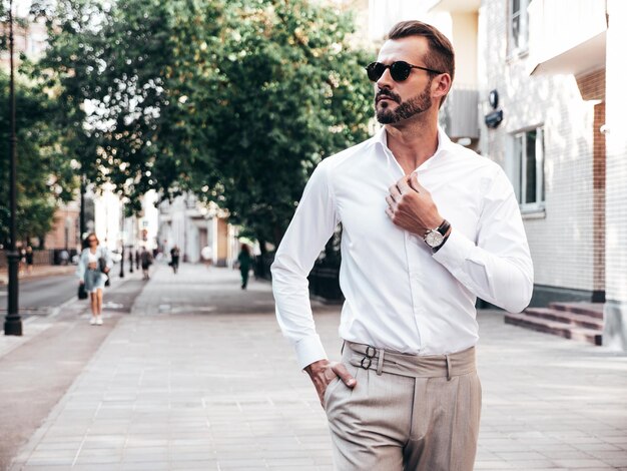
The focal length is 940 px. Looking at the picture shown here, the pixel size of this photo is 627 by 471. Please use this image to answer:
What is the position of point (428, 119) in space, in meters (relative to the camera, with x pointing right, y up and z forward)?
(0.35, 0.35, 2.84)

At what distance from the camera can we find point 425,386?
2695 millimetres

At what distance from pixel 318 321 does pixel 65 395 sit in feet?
33.4

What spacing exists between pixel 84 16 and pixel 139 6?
5.68 ft

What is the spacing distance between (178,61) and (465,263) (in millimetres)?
17238

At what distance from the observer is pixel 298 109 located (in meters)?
19.4

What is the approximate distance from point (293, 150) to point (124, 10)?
4.85 metres

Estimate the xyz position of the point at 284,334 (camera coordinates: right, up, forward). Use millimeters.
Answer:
(-90, -310, 2959)

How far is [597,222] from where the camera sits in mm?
16562

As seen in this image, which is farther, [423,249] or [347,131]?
[347,131]

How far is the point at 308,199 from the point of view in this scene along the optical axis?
9.68ft

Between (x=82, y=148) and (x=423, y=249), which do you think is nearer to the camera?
(x=423, y=249)

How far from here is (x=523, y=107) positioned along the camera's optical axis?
19.6m

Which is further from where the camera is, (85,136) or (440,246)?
(85,136)

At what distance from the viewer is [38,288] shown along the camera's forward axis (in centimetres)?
3616

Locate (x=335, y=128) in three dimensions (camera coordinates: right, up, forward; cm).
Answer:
(50, 249, 2200)

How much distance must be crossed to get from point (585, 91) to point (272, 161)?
22.7ft

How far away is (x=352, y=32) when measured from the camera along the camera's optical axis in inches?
847

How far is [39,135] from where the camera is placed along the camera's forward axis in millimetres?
22234

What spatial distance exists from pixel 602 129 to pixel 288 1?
904 cm

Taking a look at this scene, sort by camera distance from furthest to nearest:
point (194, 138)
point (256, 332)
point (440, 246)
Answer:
1. point (194, 138)
2. point (256, 332)
3. point (440, 246)

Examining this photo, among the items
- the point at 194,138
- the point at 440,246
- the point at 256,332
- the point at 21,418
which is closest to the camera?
the point at 440,246

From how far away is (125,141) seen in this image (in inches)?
842
